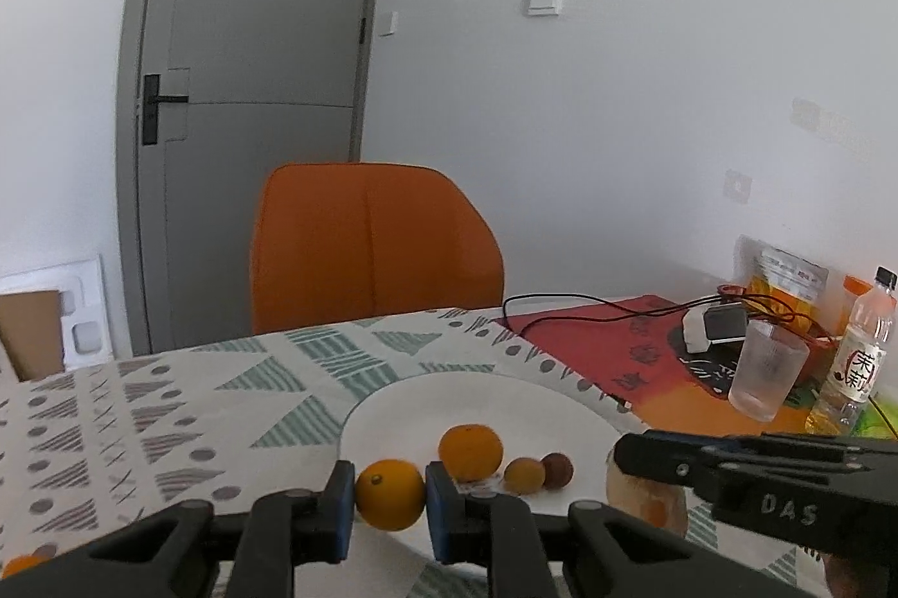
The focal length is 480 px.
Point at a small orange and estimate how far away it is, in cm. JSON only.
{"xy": [388, 488], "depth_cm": 13.2}
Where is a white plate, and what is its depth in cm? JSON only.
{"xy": [402, 422], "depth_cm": 34.5}
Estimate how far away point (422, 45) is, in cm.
127.2
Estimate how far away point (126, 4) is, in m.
0.996
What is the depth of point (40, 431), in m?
0.308
